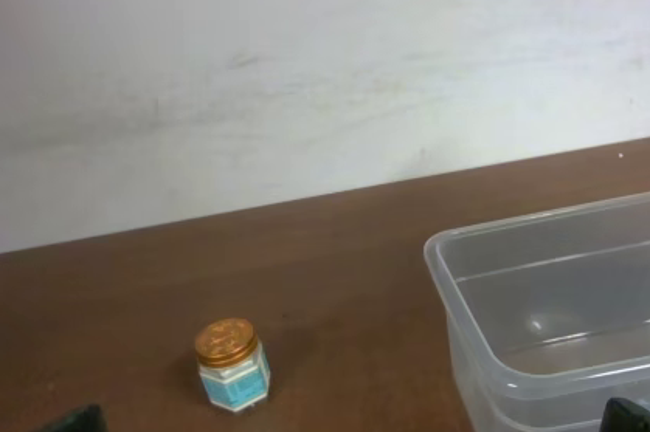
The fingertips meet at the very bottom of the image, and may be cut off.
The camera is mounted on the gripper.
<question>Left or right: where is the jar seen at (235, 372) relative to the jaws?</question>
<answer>left</answer>
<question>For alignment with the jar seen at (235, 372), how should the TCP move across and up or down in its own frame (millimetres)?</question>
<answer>left 77, down 135</answer>
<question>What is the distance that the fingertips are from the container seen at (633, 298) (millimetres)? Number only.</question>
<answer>306</answer>
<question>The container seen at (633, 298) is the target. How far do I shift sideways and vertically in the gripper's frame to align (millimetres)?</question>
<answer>right 186, down 105</answer>
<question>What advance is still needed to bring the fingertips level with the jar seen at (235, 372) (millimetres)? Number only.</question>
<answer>178</answer>
